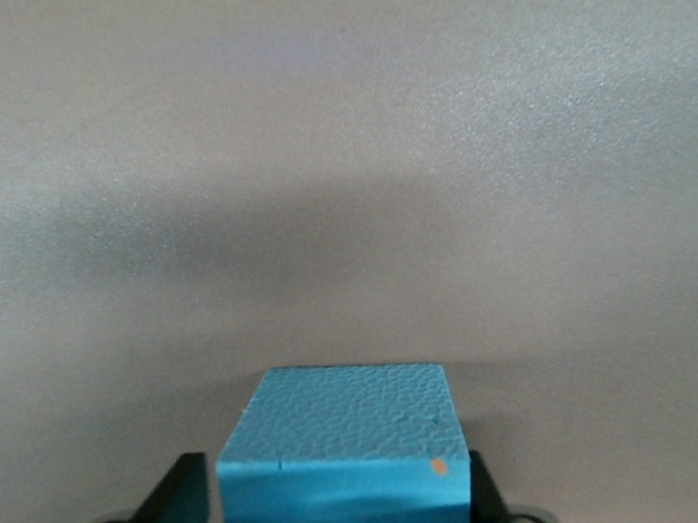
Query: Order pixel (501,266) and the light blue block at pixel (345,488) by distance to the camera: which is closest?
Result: The light blue block at pixel (345,488)
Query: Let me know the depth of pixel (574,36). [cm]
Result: 14.5 centimetres
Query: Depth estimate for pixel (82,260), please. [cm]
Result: 16.5 centimetres
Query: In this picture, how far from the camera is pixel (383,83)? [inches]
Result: 5.9 inches
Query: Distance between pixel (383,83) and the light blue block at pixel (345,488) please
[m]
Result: 0.112 metres
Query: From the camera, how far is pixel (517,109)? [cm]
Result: 14.9 centimetres
